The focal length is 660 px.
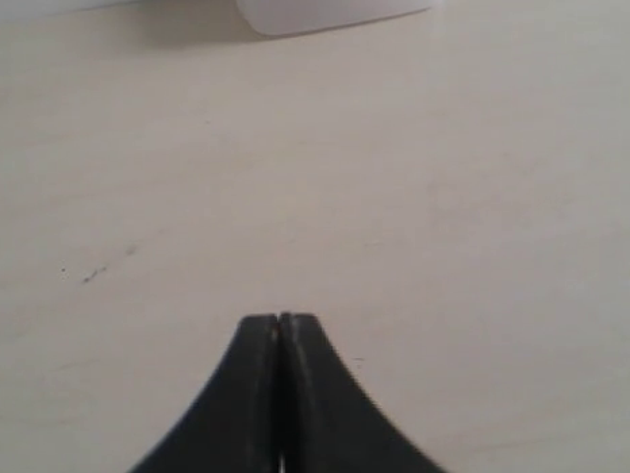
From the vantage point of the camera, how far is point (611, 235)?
0.37 meters

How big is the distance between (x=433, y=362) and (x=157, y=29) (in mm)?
406

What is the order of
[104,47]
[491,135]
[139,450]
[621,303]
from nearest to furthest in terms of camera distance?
[139,450], [621,303], [491,135], [104,47]

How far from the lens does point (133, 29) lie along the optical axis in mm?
579

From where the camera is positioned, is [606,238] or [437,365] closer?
[437,365]

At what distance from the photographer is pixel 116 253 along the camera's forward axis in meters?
0.37

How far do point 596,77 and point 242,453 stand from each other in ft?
1.60

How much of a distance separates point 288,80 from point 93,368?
0.28m

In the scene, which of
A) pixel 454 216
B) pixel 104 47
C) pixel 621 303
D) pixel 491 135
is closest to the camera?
pixel 621 303

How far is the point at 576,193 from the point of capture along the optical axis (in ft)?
1.31

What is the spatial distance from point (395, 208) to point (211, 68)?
218 millimetres

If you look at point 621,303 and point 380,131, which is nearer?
point 621,303

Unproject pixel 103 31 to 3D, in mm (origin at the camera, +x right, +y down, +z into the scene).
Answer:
(-189, -183, 576)

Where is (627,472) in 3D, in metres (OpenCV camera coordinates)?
(0.120, 0.090, 0.275)

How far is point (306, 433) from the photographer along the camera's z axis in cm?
8.1

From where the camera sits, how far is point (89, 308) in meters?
0.34

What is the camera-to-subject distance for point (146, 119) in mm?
470

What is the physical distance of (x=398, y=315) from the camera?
0.34m

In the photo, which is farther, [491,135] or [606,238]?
[491,135]

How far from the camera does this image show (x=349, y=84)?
0.50 m

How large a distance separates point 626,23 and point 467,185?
10.19 inches

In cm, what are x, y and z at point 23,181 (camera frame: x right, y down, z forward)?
(-18.9, -3.5, 42.0)

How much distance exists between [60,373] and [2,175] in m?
0.18
